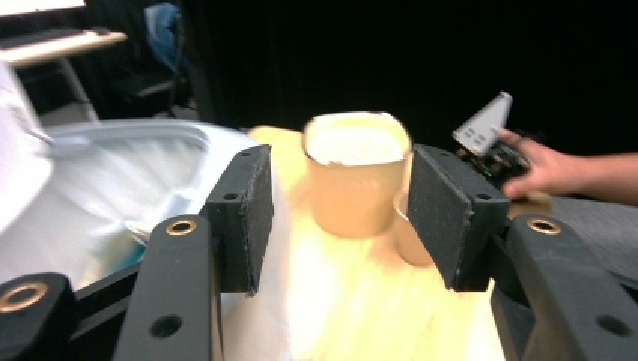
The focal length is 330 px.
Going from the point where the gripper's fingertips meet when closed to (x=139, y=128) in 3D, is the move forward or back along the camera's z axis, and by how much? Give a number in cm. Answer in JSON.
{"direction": "forward", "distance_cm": 11.1}

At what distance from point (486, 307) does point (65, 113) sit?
88.96 inches

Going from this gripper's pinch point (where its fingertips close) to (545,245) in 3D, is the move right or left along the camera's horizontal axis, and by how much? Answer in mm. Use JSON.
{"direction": "right", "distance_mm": 36}

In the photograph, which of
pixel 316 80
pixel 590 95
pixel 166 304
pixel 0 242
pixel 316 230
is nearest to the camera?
pixel 166 304

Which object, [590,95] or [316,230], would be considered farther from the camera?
[590,95]

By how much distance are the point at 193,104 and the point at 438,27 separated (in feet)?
5.928

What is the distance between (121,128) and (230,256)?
0.623 feet

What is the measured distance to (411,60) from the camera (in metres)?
1.167

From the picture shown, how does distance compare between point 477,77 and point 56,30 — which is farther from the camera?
point 56,30

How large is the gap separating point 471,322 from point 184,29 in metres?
1.677

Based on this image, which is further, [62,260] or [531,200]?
[531,200]

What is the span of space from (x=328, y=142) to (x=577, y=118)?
0.955m

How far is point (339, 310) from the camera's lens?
1.228 feet

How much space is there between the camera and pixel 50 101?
179.3cm

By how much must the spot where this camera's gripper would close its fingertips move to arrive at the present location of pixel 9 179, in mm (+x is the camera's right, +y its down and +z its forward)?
(-196, -3, 83)

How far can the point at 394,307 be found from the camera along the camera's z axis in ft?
1.222

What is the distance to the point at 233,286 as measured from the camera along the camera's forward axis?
0.083 meters

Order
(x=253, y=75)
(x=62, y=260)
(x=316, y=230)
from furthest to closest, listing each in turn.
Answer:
(x=253, y=75), (x=316, y=230), (x=62, y=260)

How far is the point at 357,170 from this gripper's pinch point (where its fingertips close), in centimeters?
28.5

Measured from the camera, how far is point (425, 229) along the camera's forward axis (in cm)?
10.1

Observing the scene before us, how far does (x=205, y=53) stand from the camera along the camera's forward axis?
1.554 m

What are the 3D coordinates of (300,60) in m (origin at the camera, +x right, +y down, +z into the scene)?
(-0.084, -0.532, 1.448)

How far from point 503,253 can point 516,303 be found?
0.036 ft

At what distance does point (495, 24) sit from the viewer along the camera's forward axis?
97.5 centimetres

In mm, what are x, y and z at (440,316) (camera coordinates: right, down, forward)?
(134, 151, 360)

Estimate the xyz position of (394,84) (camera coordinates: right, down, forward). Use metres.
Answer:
(0.291, -0.367, 1.250)

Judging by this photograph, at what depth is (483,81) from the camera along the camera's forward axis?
107.5 cm
